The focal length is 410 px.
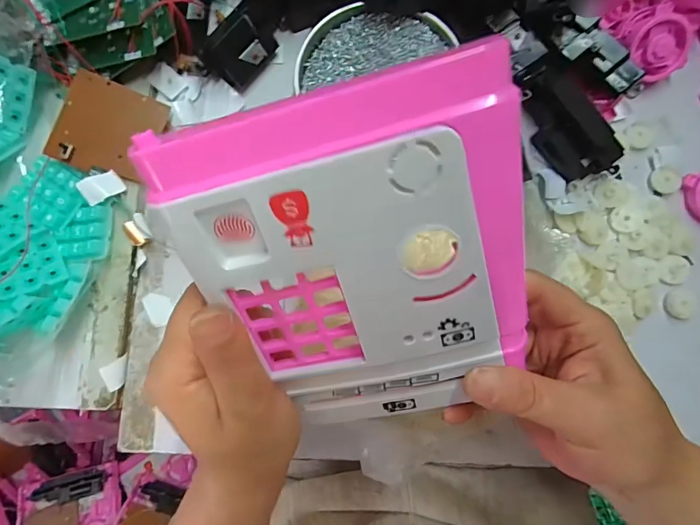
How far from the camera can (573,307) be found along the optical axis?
0.197 metres

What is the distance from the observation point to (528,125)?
33.9 cm

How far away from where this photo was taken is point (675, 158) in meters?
0.351

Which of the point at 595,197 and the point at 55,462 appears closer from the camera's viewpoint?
the point at 595,197

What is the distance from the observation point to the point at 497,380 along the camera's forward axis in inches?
7.31

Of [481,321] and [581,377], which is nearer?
[481,321]

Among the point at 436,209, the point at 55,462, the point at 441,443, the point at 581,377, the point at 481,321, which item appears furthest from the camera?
the point at 55,462

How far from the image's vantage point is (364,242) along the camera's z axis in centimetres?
15.0

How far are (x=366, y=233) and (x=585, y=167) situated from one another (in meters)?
0.267

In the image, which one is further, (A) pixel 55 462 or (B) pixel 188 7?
(A) pixel 55 462

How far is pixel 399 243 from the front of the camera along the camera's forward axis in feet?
0.496

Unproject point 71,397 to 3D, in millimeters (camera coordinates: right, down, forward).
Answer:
(-213, 103, 305)

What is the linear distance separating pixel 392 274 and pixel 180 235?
0.080m

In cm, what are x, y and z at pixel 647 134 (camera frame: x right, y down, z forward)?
(25.4, -10.9, 35.4)

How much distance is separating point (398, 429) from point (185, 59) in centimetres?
34.2

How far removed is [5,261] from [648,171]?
0.510 metres

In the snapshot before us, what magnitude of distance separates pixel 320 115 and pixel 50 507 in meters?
0.773

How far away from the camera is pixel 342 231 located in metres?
0.146

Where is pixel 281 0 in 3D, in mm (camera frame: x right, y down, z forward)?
(-58, -221, 342)

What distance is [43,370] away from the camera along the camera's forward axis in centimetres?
30.7

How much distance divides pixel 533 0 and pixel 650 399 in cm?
28.1

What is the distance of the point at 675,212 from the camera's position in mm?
342

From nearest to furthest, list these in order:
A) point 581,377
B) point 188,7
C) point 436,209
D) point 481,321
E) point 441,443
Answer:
point 436,209
point 481,321
point 581,377
point 441,443
point 188,7
